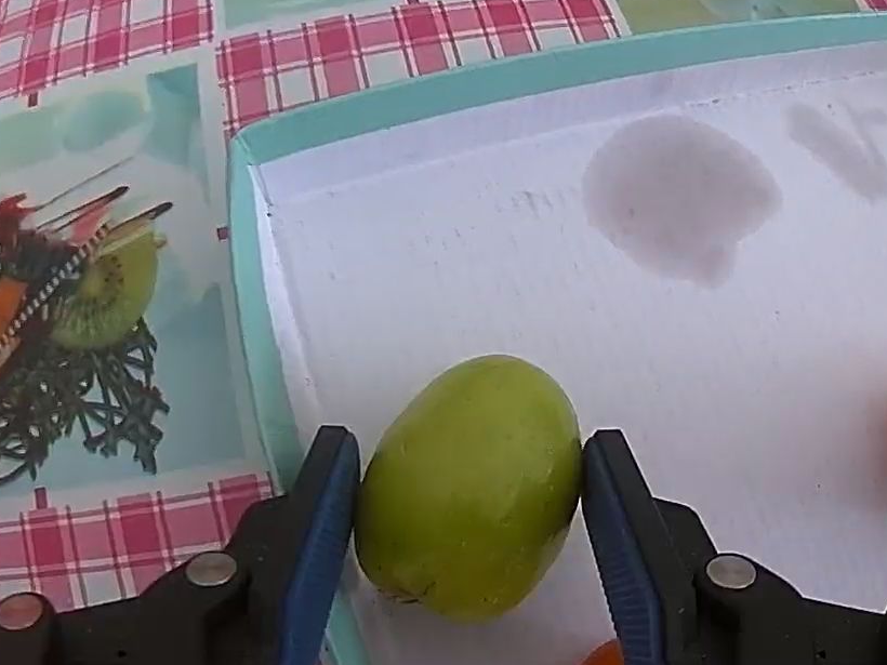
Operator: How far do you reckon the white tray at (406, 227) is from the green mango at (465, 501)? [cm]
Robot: Approximately 8.0 cm.
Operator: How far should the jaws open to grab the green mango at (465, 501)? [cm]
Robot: Approximately 3.6 cm.
